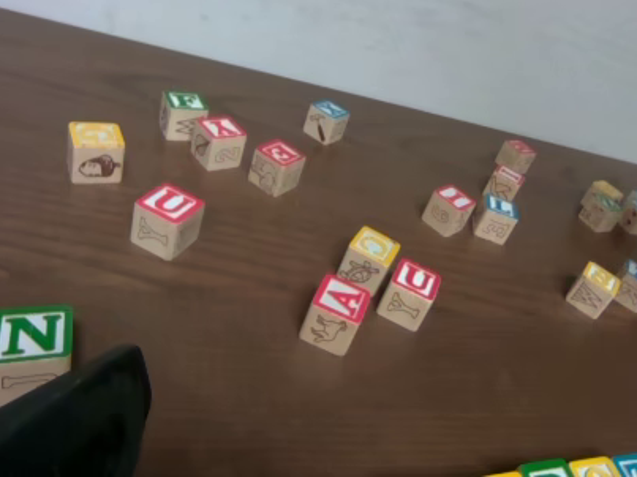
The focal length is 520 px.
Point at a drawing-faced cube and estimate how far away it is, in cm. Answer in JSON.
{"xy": [327, 119], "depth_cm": 49.3}
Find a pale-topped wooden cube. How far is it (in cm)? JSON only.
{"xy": [29, 349], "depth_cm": 20.9}
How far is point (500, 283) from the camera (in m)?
0.419
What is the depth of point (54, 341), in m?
0.216
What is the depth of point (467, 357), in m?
0.339
